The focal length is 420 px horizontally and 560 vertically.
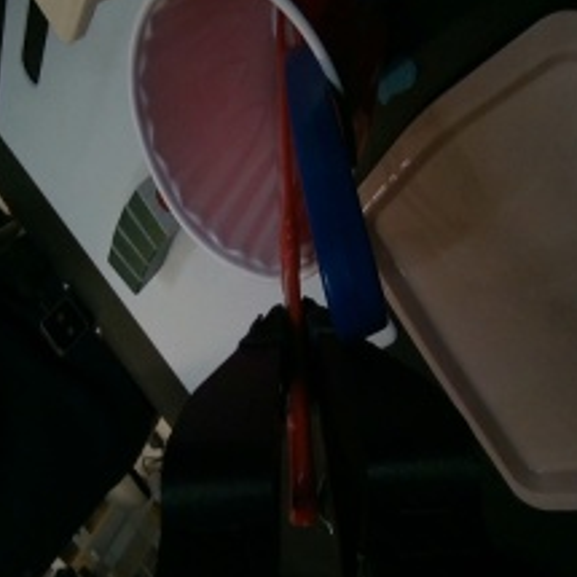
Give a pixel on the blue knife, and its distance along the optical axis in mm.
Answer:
(328,216), 103 mm

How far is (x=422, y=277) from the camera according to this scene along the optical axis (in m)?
0.276

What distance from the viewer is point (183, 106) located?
7.68 inches

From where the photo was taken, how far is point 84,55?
13.10 inches

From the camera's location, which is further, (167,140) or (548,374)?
(548,374)

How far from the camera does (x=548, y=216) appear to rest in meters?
0.223

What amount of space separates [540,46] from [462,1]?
0.038 meters

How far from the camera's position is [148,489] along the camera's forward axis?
3.697 feet

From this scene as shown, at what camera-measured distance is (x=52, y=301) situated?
1.759 feet

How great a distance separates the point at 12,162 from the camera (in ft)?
1.525

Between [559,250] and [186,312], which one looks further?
[186,312]

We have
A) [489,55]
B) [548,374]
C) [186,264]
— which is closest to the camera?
[489,55]

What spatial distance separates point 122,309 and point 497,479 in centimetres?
40.2

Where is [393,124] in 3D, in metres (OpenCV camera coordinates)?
(0.060, -0.071, 0.242)

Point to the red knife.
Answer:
[288,175]

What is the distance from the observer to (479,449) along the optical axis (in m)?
0.321

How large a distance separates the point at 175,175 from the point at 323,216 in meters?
0.115

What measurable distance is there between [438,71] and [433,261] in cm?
8.8

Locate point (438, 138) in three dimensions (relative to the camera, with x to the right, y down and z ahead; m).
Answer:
(0.081, -0.061, 0.227)
